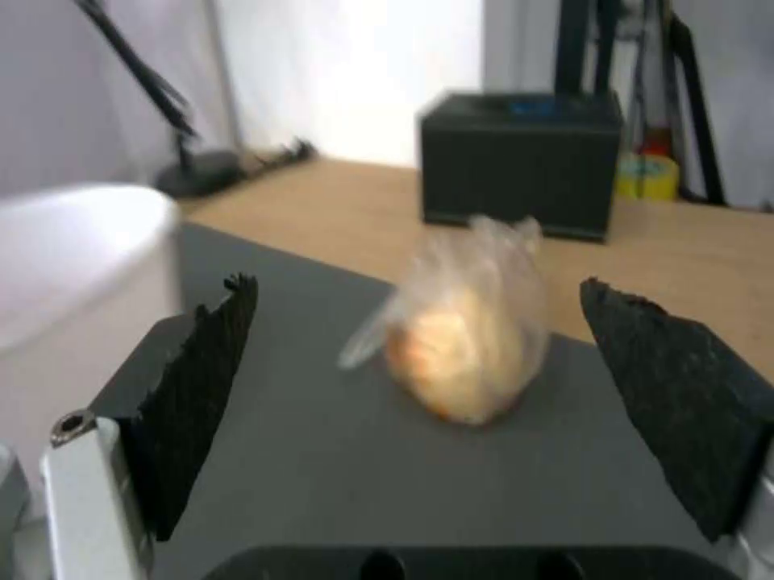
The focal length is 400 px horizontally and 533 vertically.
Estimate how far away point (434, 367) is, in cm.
24.5
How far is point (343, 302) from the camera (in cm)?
37.7
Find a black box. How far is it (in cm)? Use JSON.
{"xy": [519, 161], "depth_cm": 40.6}
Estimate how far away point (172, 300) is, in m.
0.280
